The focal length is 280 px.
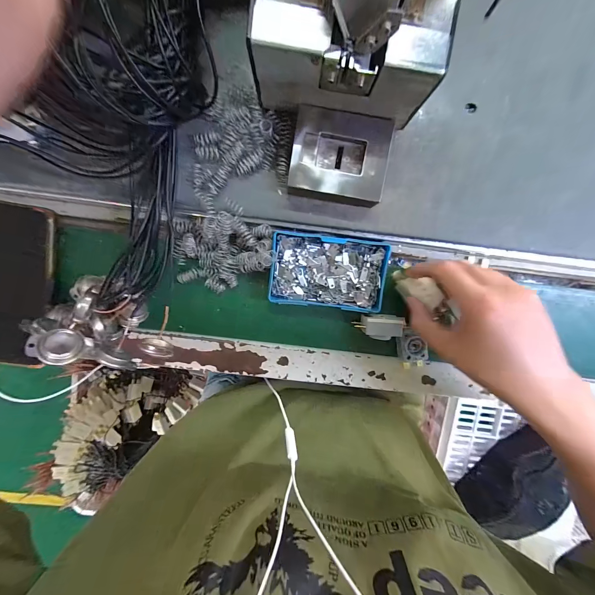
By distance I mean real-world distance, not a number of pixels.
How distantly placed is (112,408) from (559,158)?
0.88 metres

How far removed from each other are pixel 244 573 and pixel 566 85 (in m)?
0.46

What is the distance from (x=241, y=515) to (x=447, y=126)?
0.36 meters

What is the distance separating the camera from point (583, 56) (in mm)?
249

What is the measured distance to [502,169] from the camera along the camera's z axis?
10.20 inches

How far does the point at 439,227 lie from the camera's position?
269 millimetres

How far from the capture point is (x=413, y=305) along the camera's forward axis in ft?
0.84

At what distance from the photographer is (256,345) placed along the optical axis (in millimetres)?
310

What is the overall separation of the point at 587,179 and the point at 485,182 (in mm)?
94

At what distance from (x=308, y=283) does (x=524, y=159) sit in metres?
0.23

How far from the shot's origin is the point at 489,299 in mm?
207

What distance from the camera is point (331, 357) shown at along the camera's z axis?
0.31m

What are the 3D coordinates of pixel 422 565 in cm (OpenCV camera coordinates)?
(8.3, 17.8, 18.7)

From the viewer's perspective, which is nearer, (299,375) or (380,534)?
(380,534)

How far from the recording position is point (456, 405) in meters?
0.55

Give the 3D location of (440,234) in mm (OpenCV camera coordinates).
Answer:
(137, -60, 270)

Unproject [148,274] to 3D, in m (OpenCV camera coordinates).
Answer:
(-0.146, -0.022, 0.275)

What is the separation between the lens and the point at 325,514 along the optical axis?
22.7cm

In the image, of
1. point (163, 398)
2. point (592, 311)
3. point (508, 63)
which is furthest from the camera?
point (163, 398)

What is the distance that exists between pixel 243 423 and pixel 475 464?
1.688 feet

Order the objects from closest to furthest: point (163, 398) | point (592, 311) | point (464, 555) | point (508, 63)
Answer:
point (464, 555)
point (508, 63)
point (592, 311)
point (163, 398)

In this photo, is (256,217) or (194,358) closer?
(256,217)

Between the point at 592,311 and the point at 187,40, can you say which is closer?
the point at 187,40
